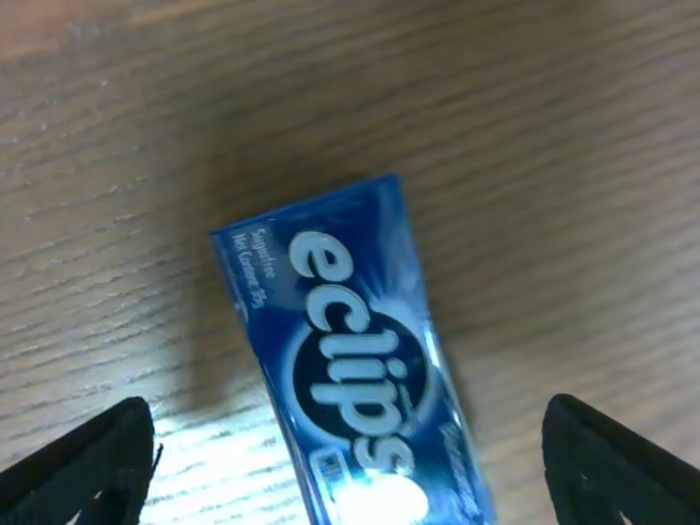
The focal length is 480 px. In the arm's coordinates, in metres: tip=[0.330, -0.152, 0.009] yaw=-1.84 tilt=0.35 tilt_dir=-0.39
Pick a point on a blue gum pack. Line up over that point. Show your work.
Blue gum pack: at (346, 363)
Going straight down, the gripper lands at: (340, 433)
Error right in the image: about 0.001 m
Error up in the image: about 0.015 m
Image right, in the arm's axes = (cos(yaw), sin(yaw)) = (cos(-1.84), sin(-1.84)) = (-0.266, -0.964)
Image up, in the arm's axes = (-sin(yaw), cos(yaw)) = (0.964, -0.266)
Move = error right * image right + error up * image up = 0.001 * (-0.266, -0.964) + 0.015 * (0.964, -0.266) = (0.014, -0.005) m
New position = tip + move = (0.330, -0.152) + (0.014, -0.005) = (0.344, -0.157) m
Distance to move = sqrt(0.014^2 + (-0.005)^2) = 0.015 m
Lined up to begin with (within 0.02 m)? 0.015 < 0.02, so yes
